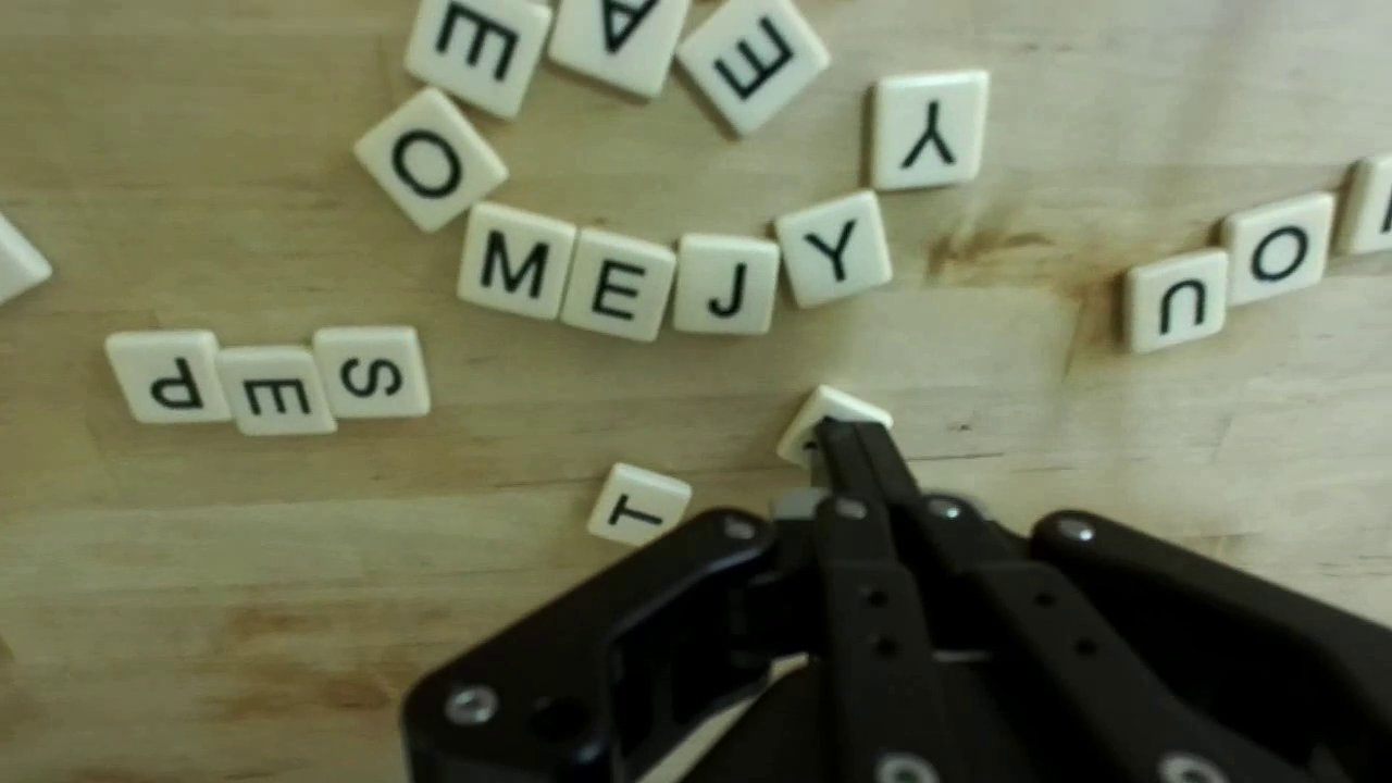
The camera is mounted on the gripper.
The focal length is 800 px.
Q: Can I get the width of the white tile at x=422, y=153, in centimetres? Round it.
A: roughly 2 cm
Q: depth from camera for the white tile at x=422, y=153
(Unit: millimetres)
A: 133 mm, roughly.
